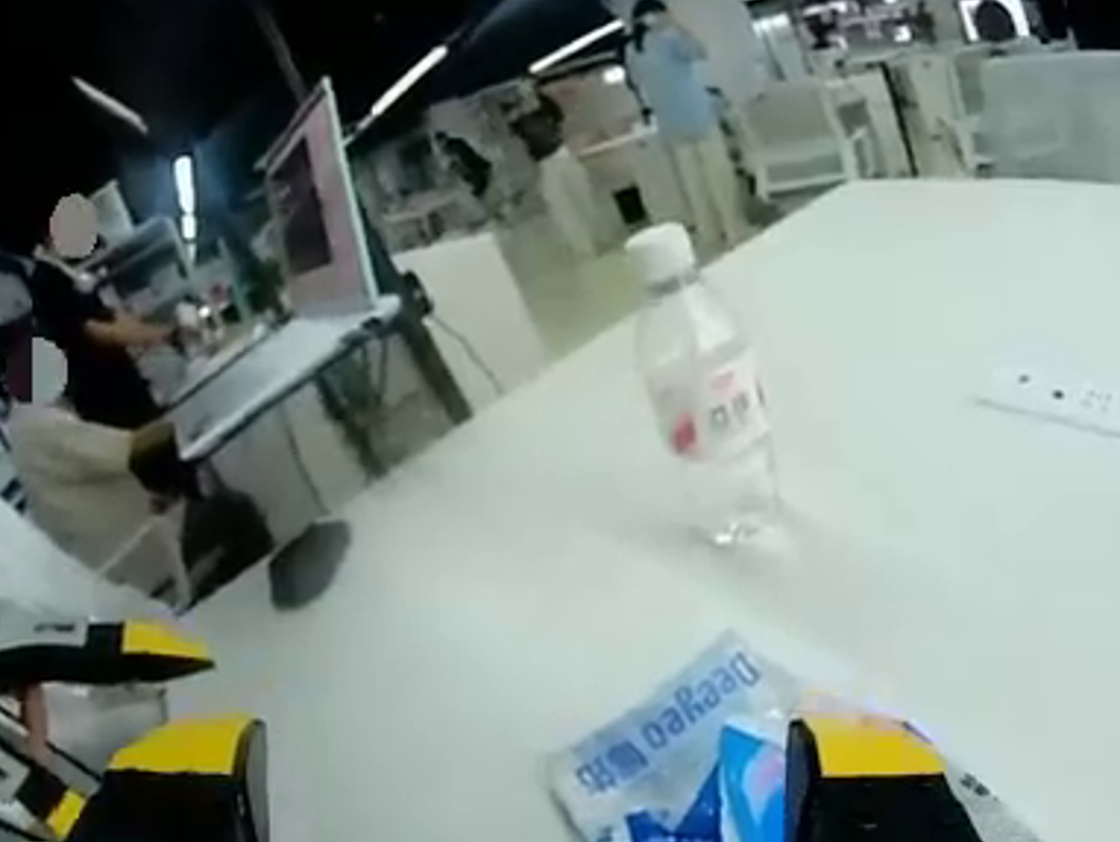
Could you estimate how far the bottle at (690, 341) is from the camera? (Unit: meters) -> I'd say 0.280 m.
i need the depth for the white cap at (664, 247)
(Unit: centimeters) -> I'd say 26.6 cm.
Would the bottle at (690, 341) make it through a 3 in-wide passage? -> Yes
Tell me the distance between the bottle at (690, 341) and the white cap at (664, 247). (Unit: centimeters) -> Estimated: 4.6 cm.
